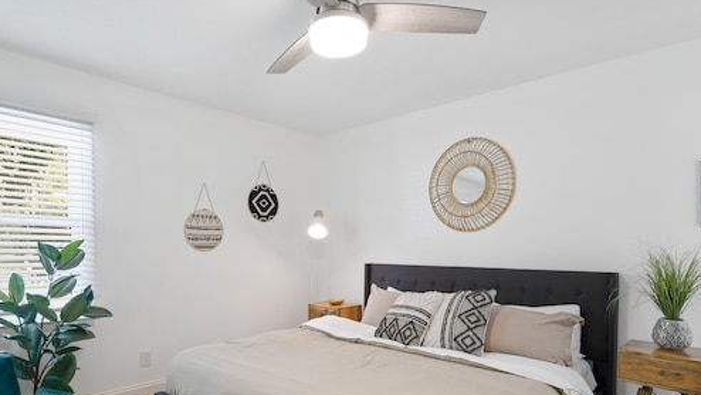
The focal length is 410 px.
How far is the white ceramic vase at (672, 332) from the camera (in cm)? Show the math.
Opposite edges: (651, 333), (692, 334)
True span ~ 23.5 cm
Span in the image = sqrt((692 - 651)**2 + (334 - 333)**2) = 41 px
Distance = focal length * true span / span in the image = 410 * 23.5 / 41 = 235.0 cm
